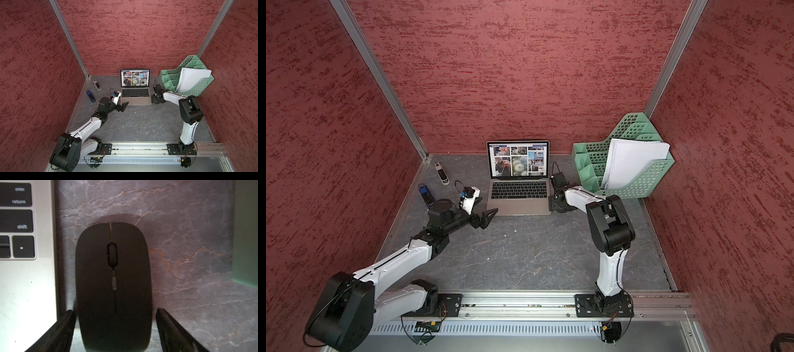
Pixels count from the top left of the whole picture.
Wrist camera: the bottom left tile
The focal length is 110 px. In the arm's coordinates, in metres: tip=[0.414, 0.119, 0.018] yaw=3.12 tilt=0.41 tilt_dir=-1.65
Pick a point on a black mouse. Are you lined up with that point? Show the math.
Black mouse: pixel (112, 269)
Going straight down, the gripper lands at: (115, 314)
Offset right in the picture: about -0.003 m
Offset up in the picture: about 0.042 m
Picture right, in the arm's axes = (cos(yaw), sin(yaw)) = (cos(3.12), sin(3.12)) = (-1.000, 0.022)
Picture up, in the arm's axes = (-sin(yaw), cos(yaw)) = (-0.022, -1.000)
Move = offset right * picture right + offset up * picture up = -0.003 * (-1.000, 0.022) + 0.042 * (-0.022, -1.000) = (0.002, -0.042) m
Goal = tip + move = (0.414, 0.119) + (0.002, -0.042) = (0.416, 0.077) m
Distance to move = sqrt(0.002^2 + (-0.042)^2) = 0.042 m
Lined up (within 0.02 m)? 0.042 >= 0.02, so no
